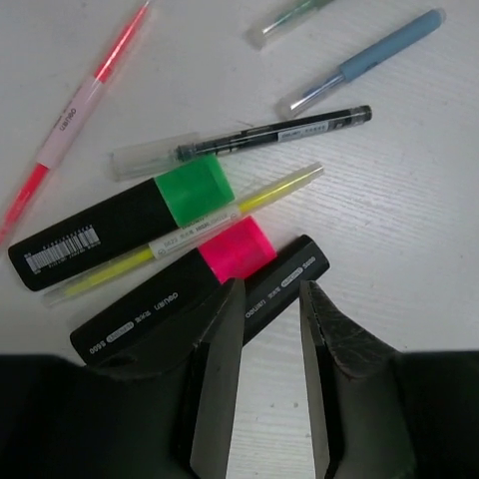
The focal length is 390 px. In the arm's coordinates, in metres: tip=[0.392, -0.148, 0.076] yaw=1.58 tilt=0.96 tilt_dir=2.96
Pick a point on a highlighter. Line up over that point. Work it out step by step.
Highlighter: pixel (171, 200)
Spot straight below the gripper: (249, 282)
Gap right in the image ≈ -0.039 m
Gap up in the image ≈ 0.040 m
Image right, in the arm's axes = (cos(yaw), sin(yaw)) = (cos(1.58), sin(1.58)) = (-0.009, 1.000)
Image up, in the arm's axes = (-sin(yaw), cos(yaw)) = (-1.000, -0.009)
Move = gap right * image right + gap up * image up = -0.039 * (-0.009, 1.000) + 0.040 * (-1.000, -0.009) = (-0.040, -0.039) m
Target = tip + move = (0.392, -0.148) + (-0.040, -0.039) = (0.352, -0.187) m
Length of the move = sqrt((-0.040)^2 + (-0.039)^2) = 0.056 m
Lined up before moving (within 0.02 m)? 0.056 >= 0.02, so no
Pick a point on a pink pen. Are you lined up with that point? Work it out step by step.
Pink pen: pixel (76, 114)
Spot straight below the gripper: (249, 282)
Gap right in the image ≈ -0.082 m
Gap up in the image ≈ 0.081 m
Image right, in the arm's axes = (cos(yaw), sin(yaw)) = (cos(1.58), sin(1.58)) = (-0.009, 1.000)
Image up, in the arm's axes = (-sin(yaw), cos(yaw)) = (-1.000, -0.009)
Move = gap right * image right + gap up * image up = -0.082 * (-0.009, 1.000) + 0.081 * (-1.000, -0.009) = (-0.080, -0.083) m
Target = tip + move = (0.392, -0.148) + (-0.080, -0.083) = (0.312, -0.231) m
Length of the move = sqrt((-0.080)^2 + (-0.083)^2) = 0.115 m
Lined up (within 0.02 m)? 0.115 >= 0.02, so no
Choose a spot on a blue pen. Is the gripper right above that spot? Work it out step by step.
Blue pen: pixel (295, 104)
Spot straight below the gripper: (249, 282)
Gap right in the image ≈ 0.027 m
Gap up in the image ≈ 0.097 m
Image right, in the arm's axes = (cos(yaw), sin(yaw)) = (cos(1.58), sin(1.58)) = (-0.009, 1.000)
Image up, in the arm's axes = (-sin(yaw), cos(yaw)) = (-1.000, -0.009)
Move = gap right * image right + gap up * image up = 0.027 * (-0.009, 1.000) + 0.097 * (-1.000, -0.009) = (-0.097, 0.026) m
Target = tip + move = (0.392, -0.148) + (-0.097, 0.026) = (0.295, -0.122) m
Length of the move = sqrt((-0.097)^2 + 0.026^2) = 0.100 m
Lined up (within 0.02 m)? 0.100 >= 0.02, so no
